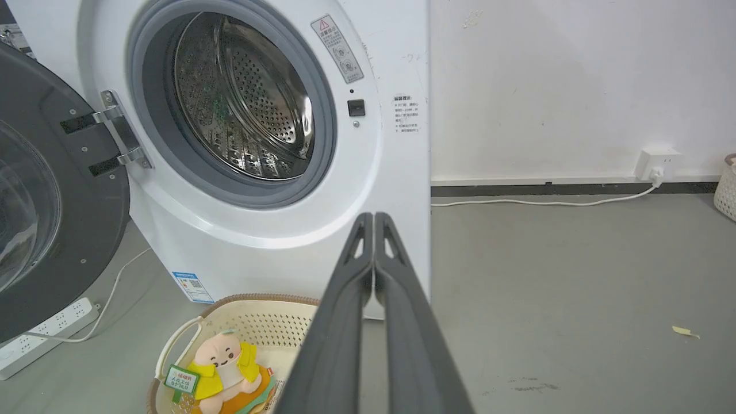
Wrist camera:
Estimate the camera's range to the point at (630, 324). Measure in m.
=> about 0.544 metres
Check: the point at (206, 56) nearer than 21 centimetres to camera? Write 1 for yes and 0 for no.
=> 0
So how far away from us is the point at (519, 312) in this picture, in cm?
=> about 60.8 centimetres
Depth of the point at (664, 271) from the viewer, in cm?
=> about 62.8 centimetres
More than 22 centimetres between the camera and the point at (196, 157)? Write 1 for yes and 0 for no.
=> 1
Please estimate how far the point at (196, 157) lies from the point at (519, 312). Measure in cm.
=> about 73.3 centimetres
